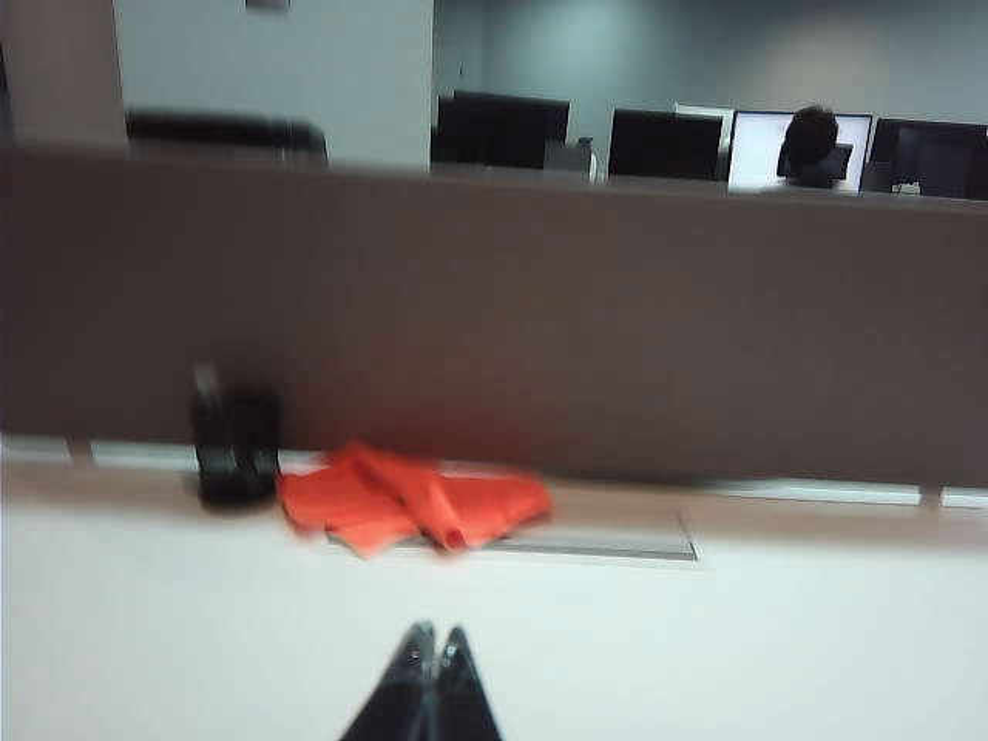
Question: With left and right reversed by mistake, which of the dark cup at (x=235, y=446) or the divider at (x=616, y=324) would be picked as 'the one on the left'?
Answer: The divider.

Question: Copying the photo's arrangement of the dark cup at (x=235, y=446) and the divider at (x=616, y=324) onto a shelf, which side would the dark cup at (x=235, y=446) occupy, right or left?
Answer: Left.

